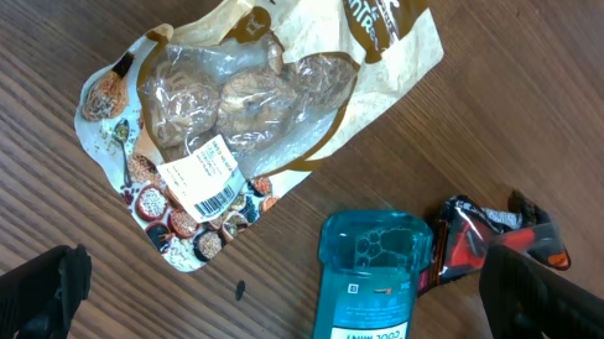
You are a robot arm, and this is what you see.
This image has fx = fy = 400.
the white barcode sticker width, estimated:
4 cm
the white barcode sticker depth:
22 cm
